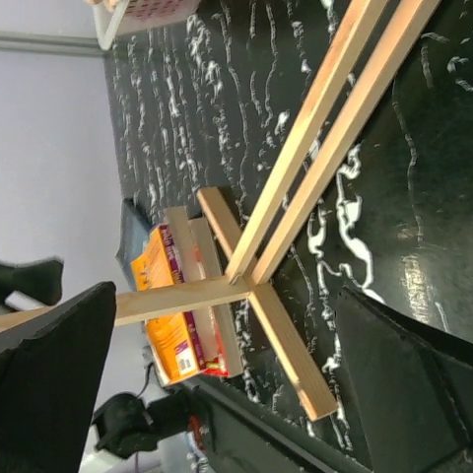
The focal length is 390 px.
Gripper needs to go left or right to reach the wooden bar near (412, 15)? Answer: right
